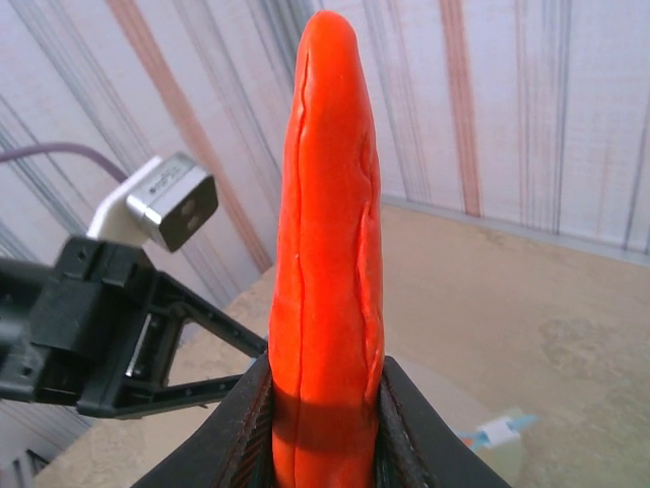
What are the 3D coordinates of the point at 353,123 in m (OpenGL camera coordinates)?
(0.006, 0.021, -0.071)

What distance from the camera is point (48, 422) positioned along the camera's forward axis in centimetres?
60.8

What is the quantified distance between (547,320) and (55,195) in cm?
66.4

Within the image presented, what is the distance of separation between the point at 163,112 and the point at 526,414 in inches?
24.57

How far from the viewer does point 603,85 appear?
0.453 metres

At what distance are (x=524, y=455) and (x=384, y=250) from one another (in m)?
0.369

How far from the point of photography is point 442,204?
0.747m

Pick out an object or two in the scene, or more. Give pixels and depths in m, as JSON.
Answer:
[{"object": "upright orange carrot", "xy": [325, 224], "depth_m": 0.072}]

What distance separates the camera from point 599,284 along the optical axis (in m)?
0.502

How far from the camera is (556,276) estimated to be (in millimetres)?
533

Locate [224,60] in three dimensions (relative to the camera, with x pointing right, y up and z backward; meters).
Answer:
(-0.160, 0.296, -0.652)

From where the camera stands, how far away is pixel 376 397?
79mm

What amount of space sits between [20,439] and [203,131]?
0.542 meters

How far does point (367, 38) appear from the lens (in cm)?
63.7

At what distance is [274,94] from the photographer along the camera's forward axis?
0.731 meters

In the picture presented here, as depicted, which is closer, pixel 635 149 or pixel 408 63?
pixel 635 149

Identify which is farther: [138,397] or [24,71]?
[24,71]

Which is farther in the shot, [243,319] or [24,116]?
[243,319]
